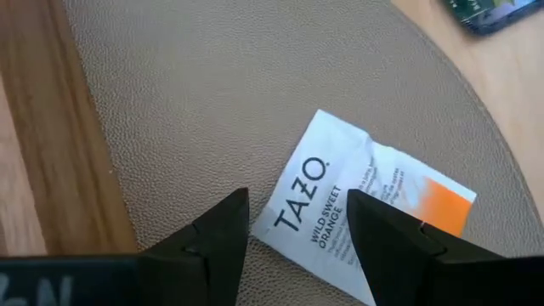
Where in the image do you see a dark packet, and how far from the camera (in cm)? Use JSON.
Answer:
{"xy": [489, 13], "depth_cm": 14.7}

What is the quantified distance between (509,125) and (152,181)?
0.17 metres

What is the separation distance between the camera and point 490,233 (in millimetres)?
123

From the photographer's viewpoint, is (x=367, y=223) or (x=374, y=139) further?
(x=374, y=139)

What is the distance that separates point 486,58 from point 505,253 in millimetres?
98

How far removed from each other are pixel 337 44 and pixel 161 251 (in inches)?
4.85

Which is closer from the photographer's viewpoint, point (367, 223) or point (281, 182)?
point (367, 223)

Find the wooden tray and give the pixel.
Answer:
(25,127)

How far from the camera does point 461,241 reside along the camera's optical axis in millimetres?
63

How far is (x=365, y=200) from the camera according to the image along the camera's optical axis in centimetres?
9.1

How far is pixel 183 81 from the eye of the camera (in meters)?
0.13

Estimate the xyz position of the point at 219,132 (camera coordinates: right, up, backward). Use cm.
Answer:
(-2.5, 1.1, -12.5)

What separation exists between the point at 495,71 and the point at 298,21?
0.10 meters

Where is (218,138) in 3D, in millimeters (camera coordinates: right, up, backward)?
(-25, 8, -125)

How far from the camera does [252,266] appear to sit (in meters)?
0.11

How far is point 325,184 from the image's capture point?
0.390ft

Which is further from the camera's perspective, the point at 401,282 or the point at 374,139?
the point at 374,139

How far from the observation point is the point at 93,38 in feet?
0.43

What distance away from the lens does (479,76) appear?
0.14m
